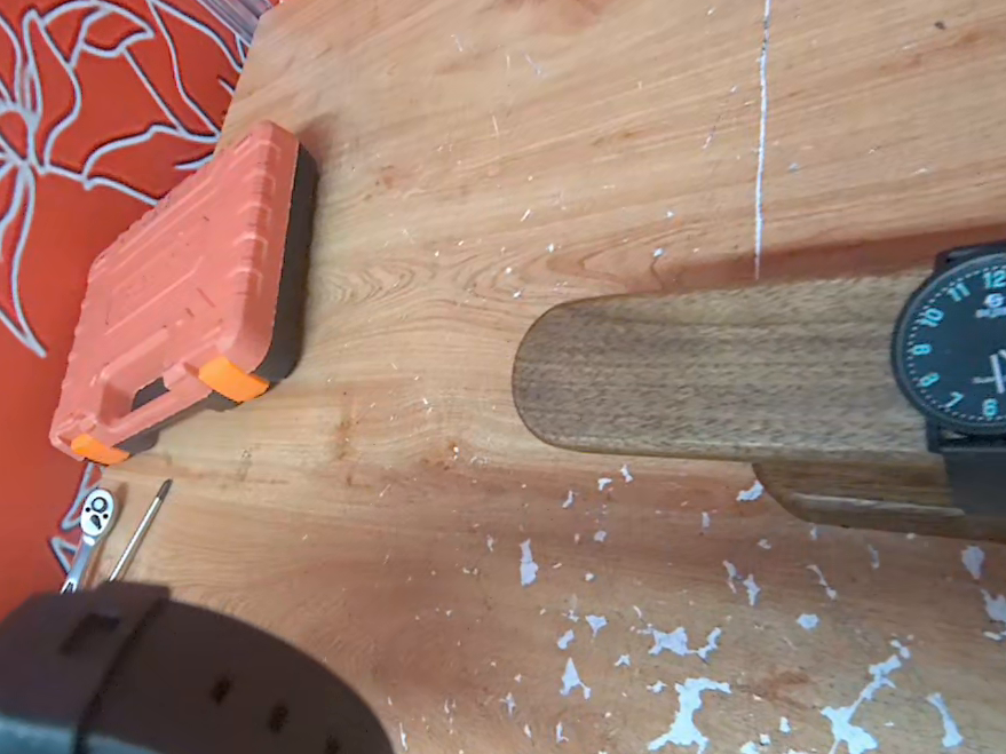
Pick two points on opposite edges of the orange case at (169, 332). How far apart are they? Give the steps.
Actual size ≈ 28.1 cm
Opposite edges: (51, 431), (311, 214)
Size in the image = √((311 - 51)² + (431 - 214)²) = 339 px
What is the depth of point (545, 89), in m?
0.45
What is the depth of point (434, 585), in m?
0.39
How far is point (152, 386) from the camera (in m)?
0.58
